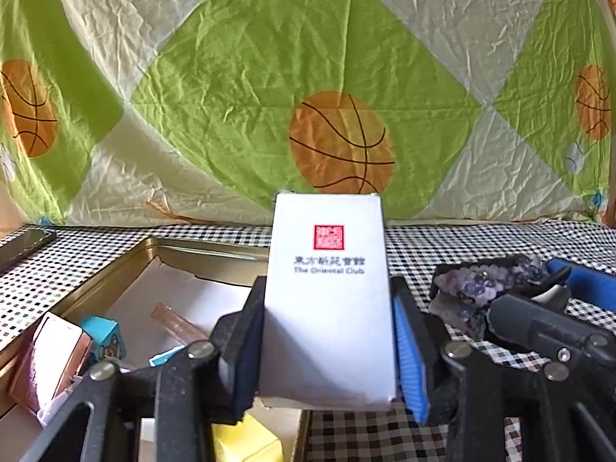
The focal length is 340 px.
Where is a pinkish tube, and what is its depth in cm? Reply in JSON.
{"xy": [176, 320], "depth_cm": 22.3}
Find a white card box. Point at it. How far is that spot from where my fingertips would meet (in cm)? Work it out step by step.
Where the fingertips would meet: at (328, 288), depth ≈ 13.1 cm
White card box: at (329, 309), depth ≈ 10.0 cm
Forward = object depth − fingertip depth = 10.0 − 13.1 = -3.1 cm
Right of the fingertips ≈ 0.0 cm
Down from the fingertips ≈ -0.1 cm
Straight-line distance = √(forward² + right² + down²) = √((-3.1)² + 0.0² + (-0.1)²) = 3.1 cm
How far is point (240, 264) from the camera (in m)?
0.327
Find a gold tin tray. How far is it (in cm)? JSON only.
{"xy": [207, 251], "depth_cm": 32.8}
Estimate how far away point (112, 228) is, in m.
0.460
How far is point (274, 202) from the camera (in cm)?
49.7
